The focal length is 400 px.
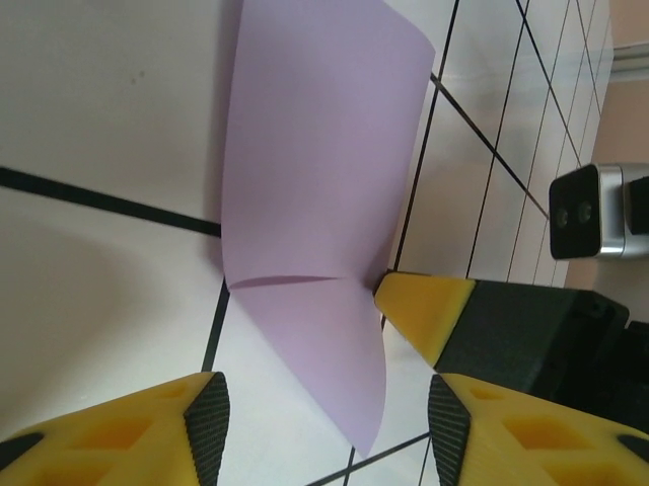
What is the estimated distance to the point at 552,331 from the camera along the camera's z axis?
13.5 cm

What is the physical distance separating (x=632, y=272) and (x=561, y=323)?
0.202 feet

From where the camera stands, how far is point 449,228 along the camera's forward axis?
24.4 centimetres

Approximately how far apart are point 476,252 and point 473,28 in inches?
5.63

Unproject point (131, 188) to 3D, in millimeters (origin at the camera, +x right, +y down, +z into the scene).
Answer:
(-47, -14, 98)

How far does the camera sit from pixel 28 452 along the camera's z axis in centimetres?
6.0

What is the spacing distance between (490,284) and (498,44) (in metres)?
0.19

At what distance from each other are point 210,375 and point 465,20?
225 mm

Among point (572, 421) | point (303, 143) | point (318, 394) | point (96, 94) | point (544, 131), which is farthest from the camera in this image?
point (544, 131)

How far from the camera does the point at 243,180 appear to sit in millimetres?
123

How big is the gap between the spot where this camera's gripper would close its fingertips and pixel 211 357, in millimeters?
47

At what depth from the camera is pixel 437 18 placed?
0.637 feet

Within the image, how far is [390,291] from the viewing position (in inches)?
6.65

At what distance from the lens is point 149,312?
0.350 feet

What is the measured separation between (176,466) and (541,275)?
475 millimetres

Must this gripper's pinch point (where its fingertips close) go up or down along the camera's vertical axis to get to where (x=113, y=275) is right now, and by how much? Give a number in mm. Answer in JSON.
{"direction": "up", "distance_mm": 27}

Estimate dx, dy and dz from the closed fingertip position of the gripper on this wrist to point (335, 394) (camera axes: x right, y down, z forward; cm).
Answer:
(0.4, 3.2, 8.5)

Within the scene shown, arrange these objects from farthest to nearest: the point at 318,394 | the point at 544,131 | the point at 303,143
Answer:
the point at 544,131 → the point at 318,394 → the point at 303,143

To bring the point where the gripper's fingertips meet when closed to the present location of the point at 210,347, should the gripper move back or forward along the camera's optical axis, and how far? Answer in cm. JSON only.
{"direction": "forward", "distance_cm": 3.0}

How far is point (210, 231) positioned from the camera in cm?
11.7

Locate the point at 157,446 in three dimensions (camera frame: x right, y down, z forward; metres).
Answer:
(-0.026, 0.031, 0.061)

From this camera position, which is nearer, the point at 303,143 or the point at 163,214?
the point at 163,214

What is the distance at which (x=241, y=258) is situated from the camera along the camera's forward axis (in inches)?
5.00

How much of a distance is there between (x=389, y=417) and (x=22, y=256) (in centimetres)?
19.7

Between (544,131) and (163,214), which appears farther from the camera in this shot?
(544,131)

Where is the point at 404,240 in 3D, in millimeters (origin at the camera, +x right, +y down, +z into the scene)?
(41, -3, 204)

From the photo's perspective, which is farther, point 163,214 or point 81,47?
point 163,214
